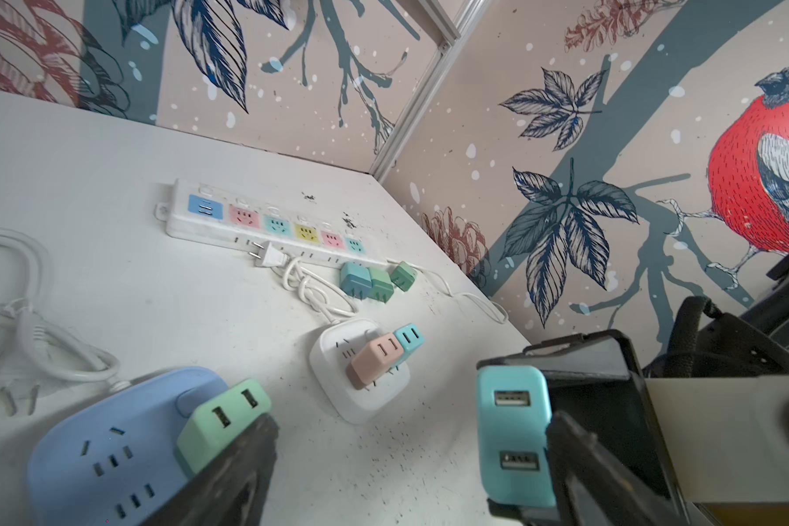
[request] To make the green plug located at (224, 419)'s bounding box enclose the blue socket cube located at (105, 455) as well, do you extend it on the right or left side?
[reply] Left.
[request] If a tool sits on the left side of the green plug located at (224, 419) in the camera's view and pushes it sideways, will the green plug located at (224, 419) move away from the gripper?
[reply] No.
